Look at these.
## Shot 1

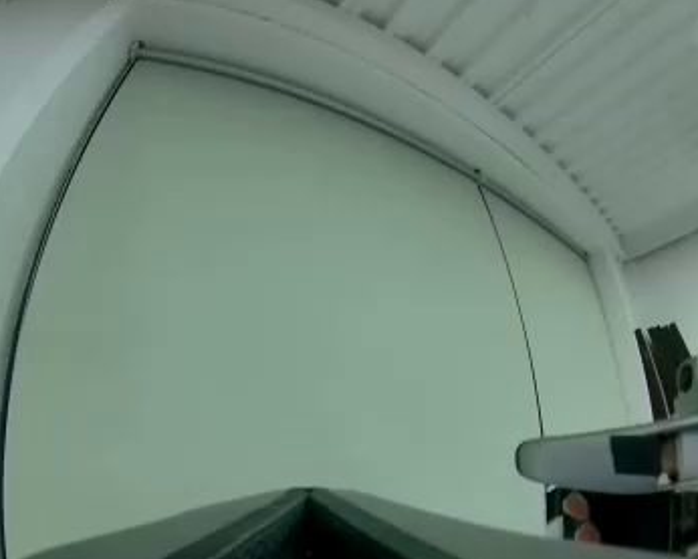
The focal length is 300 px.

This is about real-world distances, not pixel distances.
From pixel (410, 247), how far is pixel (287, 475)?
78 centimetres
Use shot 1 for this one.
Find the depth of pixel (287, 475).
50 centimetres
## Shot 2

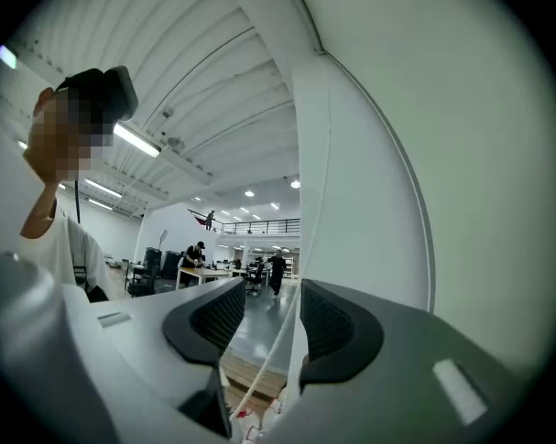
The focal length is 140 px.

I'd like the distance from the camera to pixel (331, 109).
27 centimetres
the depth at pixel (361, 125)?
23 centimetres
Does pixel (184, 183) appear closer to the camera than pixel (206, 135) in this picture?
nope
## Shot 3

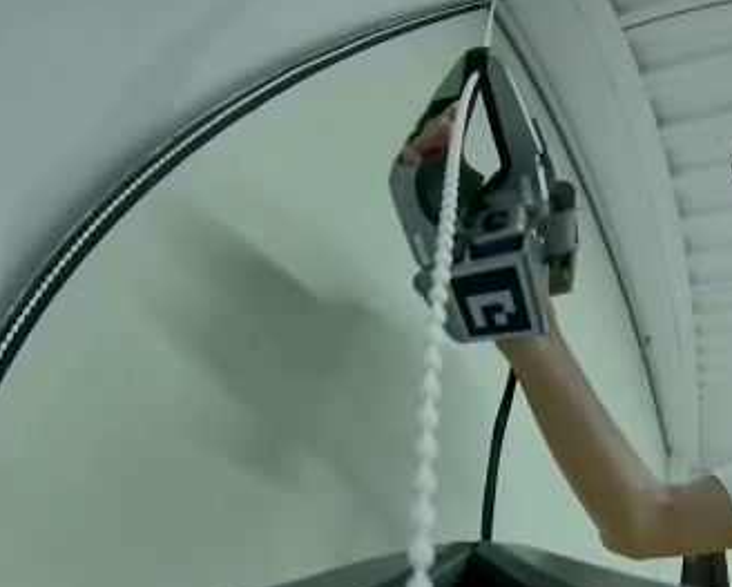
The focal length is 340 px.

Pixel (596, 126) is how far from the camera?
94 centimetres
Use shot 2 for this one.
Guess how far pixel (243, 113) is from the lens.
109 centimetres
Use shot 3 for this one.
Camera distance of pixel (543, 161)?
21 centimetres
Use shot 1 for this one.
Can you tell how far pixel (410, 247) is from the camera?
103 centimetres
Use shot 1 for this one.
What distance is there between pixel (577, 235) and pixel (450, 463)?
233 centimetres
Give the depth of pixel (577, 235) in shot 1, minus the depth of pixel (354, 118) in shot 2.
198 centimetres
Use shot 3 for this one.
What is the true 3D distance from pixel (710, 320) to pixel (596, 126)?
138 centimetres
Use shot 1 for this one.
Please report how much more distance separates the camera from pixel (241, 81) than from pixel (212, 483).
61 centimetres
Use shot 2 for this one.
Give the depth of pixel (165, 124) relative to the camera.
108 centimetres
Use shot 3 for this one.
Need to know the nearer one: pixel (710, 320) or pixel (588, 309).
pixel (588, 309)
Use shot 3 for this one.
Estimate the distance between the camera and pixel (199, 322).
25 centimetres
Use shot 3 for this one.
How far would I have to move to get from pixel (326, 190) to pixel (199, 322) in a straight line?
18 centimetres
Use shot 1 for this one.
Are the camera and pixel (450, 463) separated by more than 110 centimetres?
nope
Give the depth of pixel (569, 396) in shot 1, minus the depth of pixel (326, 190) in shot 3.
86 centimetres
